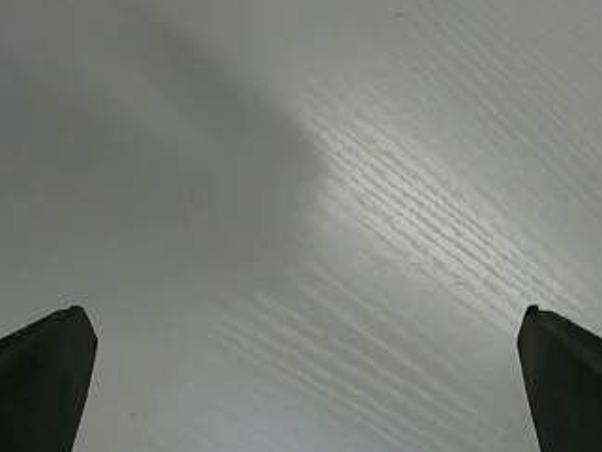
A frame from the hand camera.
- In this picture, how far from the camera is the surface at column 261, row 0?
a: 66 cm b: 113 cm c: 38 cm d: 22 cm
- d: 22 cm
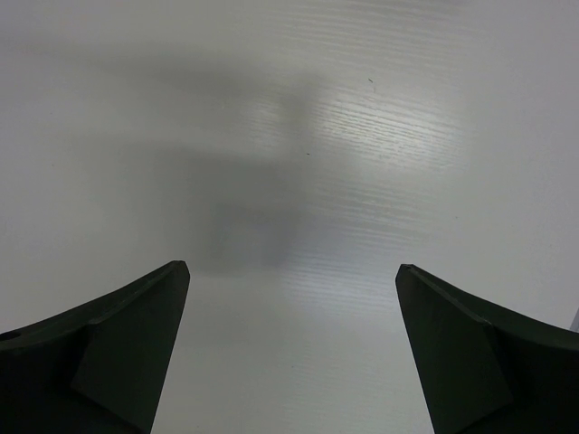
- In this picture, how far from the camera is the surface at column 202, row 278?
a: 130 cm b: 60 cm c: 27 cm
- c: 27 cm
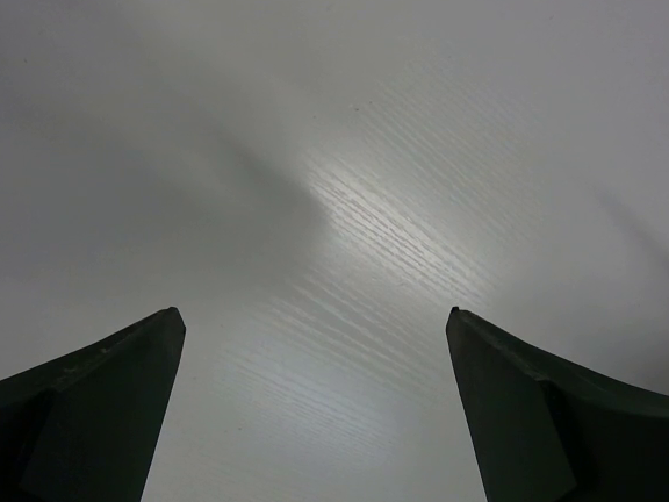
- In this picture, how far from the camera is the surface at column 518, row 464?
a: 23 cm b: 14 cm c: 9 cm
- c: 9 cm
